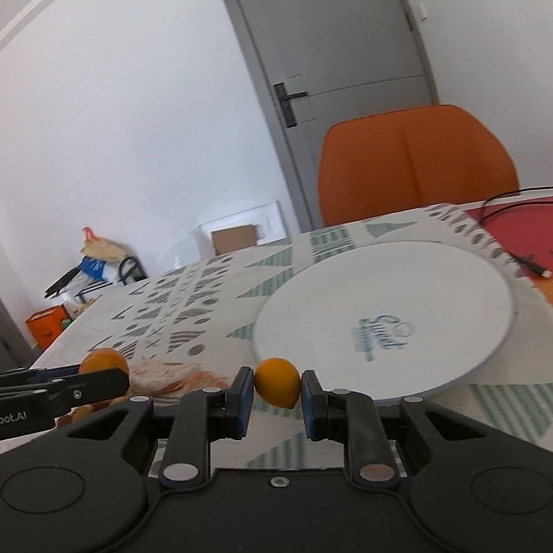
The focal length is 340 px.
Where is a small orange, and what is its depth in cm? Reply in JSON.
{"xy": [276, 377], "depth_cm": 12.6}
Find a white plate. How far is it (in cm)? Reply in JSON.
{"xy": [388, 320], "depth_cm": 27.6}
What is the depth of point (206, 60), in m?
1.35
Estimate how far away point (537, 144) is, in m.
0.72
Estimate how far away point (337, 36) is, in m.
1.24
